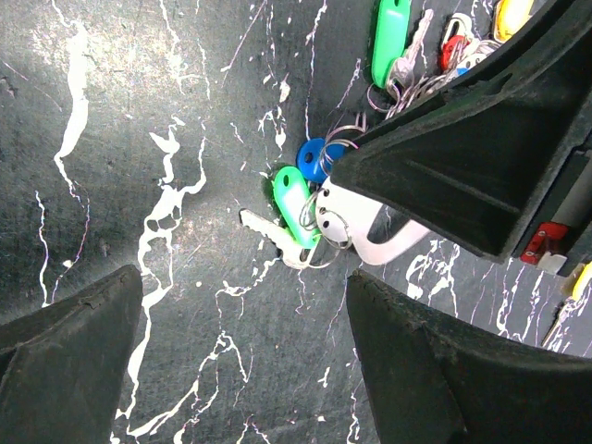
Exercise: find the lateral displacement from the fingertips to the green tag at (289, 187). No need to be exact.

right 2 centimetres

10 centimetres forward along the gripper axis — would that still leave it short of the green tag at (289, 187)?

no

